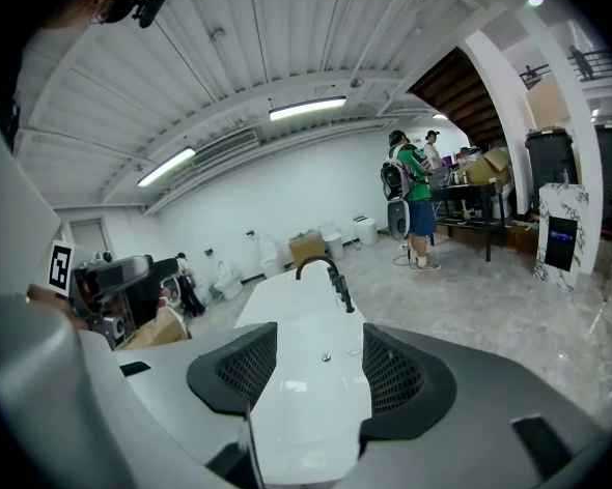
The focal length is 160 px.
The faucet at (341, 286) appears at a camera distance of 2.2ft.
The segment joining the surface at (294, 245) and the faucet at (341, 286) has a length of 7.1ft.
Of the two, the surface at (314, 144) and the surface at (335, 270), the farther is the surface at (314, 144).
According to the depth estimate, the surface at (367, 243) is 10.5ft from the camera.
